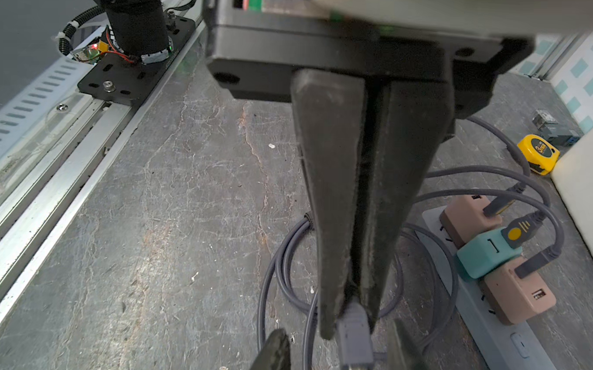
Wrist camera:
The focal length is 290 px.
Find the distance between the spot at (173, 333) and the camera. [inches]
Approx. 9.5 in.
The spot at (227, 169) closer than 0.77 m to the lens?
Yes.
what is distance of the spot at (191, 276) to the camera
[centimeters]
Approx. 26.9 cm.
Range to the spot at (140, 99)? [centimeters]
Approx. 38.1 cm.
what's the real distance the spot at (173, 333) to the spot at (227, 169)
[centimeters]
Approx. 16.0 cm.
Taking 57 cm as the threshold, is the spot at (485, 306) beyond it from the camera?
No.
